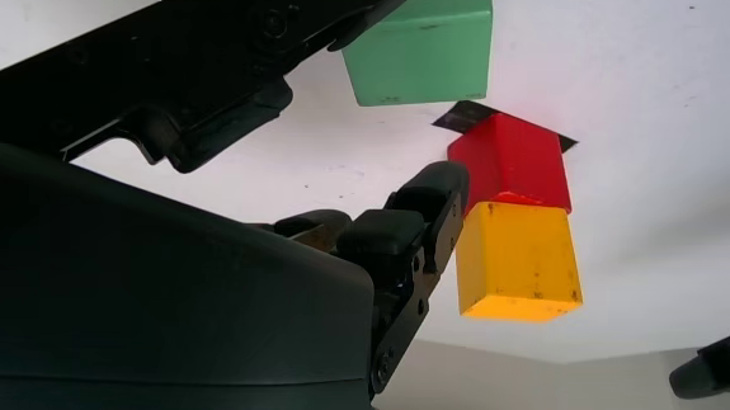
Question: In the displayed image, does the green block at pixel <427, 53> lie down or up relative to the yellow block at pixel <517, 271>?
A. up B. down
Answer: A

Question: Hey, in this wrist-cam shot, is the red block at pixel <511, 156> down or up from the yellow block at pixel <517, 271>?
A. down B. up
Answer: B

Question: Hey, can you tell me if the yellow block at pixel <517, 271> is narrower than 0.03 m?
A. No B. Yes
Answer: A

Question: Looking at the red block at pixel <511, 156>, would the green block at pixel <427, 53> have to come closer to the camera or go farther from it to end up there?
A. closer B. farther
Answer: B

